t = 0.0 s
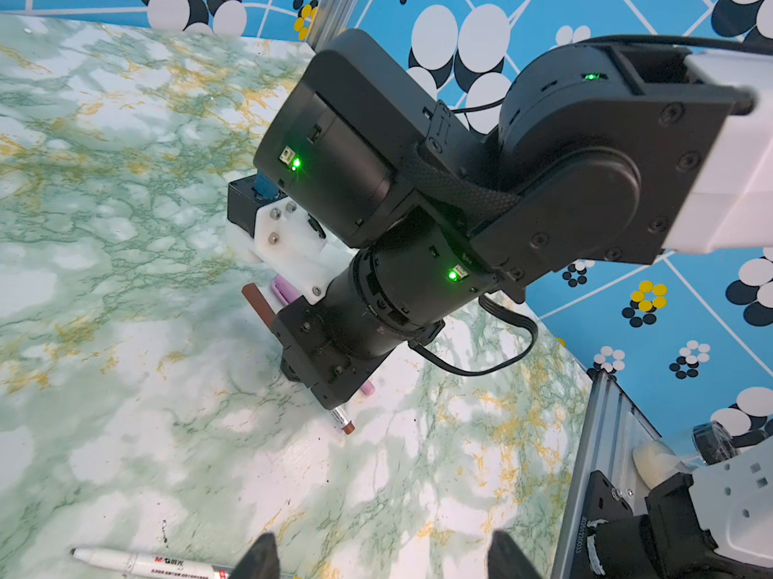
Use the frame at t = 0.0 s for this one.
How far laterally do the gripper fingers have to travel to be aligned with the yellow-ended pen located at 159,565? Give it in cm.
12.2 left
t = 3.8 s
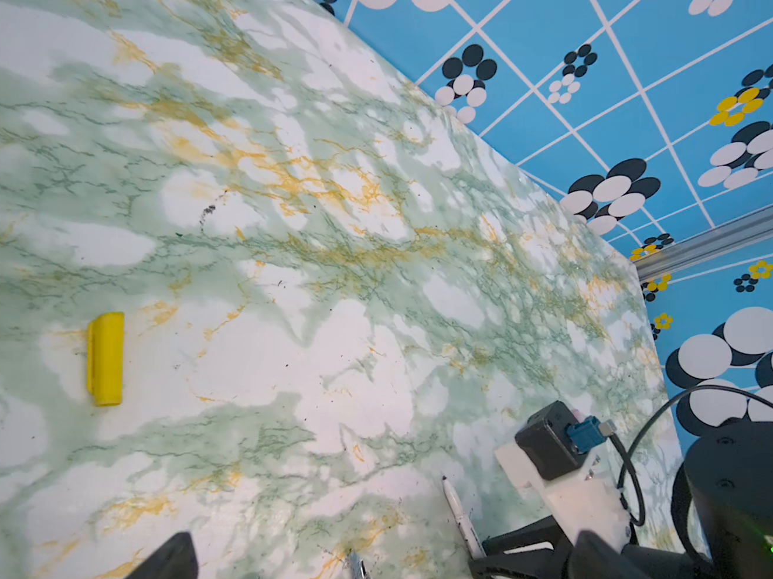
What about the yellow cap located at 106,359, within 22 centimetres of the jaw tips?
yes
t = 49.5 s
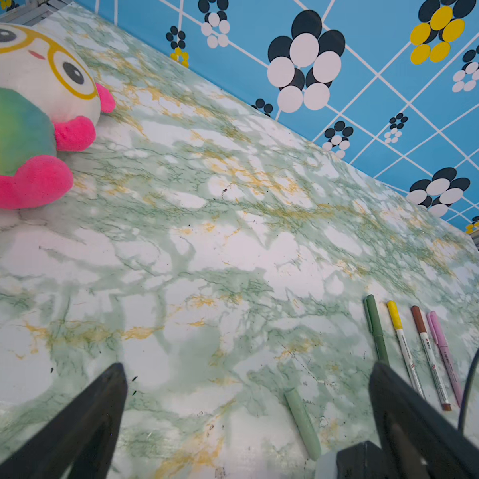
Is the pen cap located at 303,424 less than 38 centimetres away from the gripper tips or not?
yes
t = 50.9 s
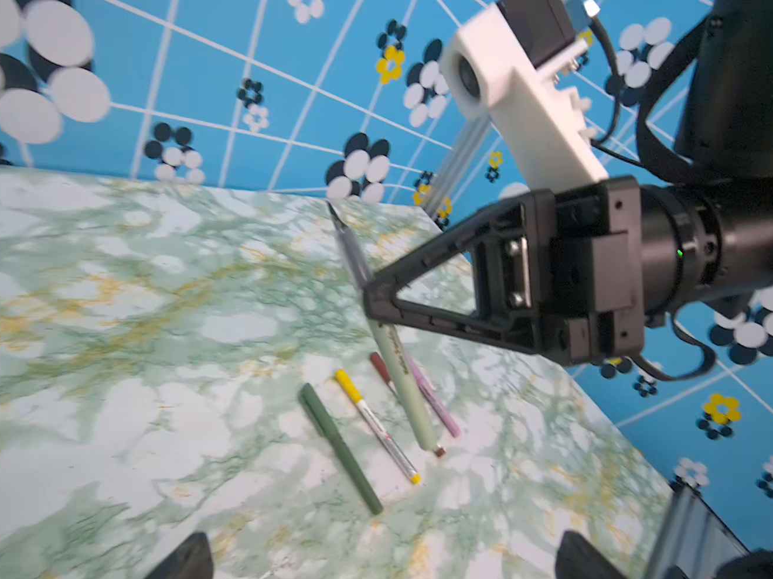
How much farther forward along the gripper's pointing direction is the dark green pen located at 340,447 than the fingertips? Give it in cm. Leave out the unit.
23.2
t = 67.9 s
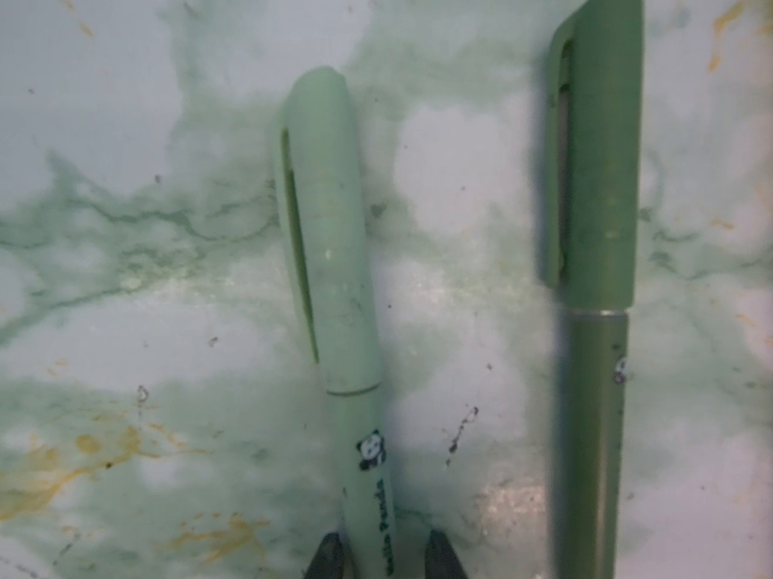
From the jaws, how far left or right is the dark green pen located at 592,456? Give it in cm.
4.7 right
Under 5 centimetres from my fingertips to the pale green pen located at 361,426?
yes
